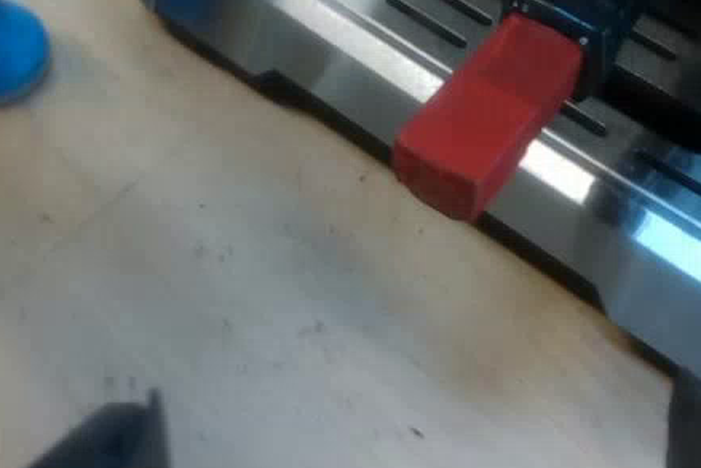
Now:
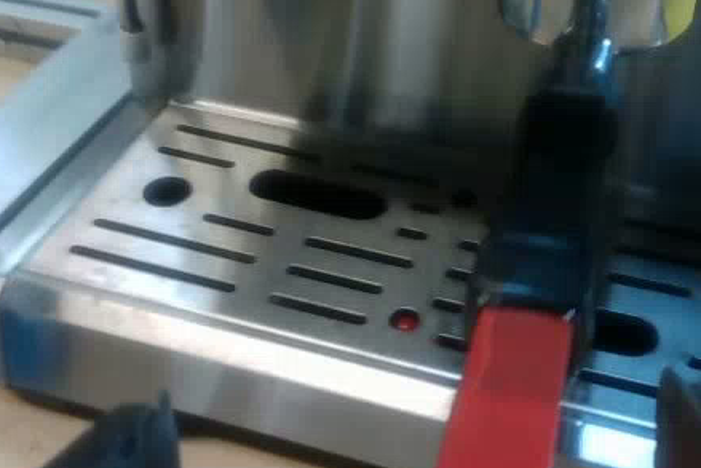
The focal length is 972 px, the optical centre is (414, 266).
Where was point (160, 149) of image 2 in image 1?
out of view
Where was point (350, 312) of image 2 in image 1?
[454, 33]
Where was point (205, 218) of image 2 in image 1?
out of view
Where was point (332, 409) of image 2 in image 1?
[409, 114]
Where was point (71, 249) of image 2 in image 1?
out of view
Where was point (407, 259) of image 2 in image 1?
hidden
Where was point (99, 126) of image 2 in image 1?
out of view
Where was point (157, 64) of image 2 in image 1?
out of view
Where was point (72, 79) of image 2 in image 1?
out of view
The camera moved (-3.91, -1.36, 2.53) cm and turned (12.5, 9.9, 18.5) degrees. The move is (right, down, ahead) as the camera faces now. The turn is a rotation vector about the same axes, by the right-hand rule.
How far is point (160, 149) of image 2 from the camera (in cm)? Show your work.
Match in image 1: out of view, so can't triangulate
Depth by eye ≈ 39.9 cm
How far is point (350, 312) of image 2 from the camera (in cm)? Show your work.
Match in image 1: (454, 33)
Lens distortion: small
Without the rotation = (454, 33) rotated by (-12.5, -9.9, -18.5) degrees = (247, 271)
Shift in x = 247 - 350 = -103 px
Pixels from centre = 247 - 414 = -167 px
Depth = (focal length · move right - pixels from centre · move ahead) / shift = (972 · (-3.91) - (-167) · 2.53) / (-103) = (-3800.52 - (-422.51)) / (-103) = -3378.01 / (-103) = 32.8 cm
